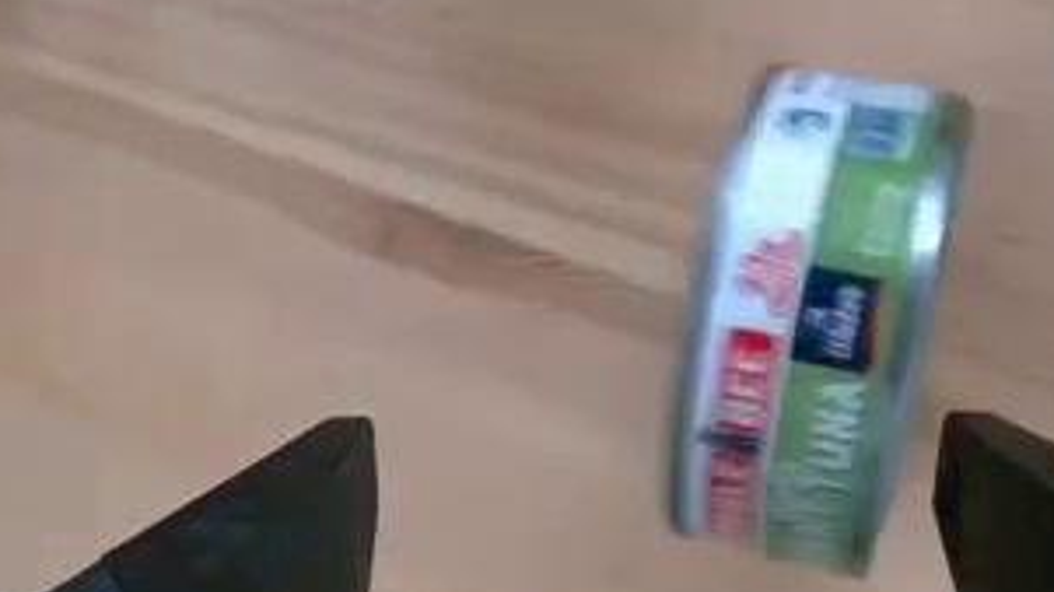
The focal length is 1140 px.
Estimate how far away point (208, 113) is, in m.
0.29
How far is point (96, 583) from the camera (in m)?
0.07
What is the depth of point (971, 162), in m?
0.23
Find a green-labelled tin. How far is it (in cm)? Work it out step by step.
Pixel: (828, 369)
Edge pixels: (764, 551), (856, 77)
Span in pixels = √((856 − 764)² + (551 − 77)²) = 483 px
Real span ≈ 7.4 cm
Depth = focal length × real span ÷ span in pixels = 1140 × 7.4 ÷ 483 = 17.5 cm
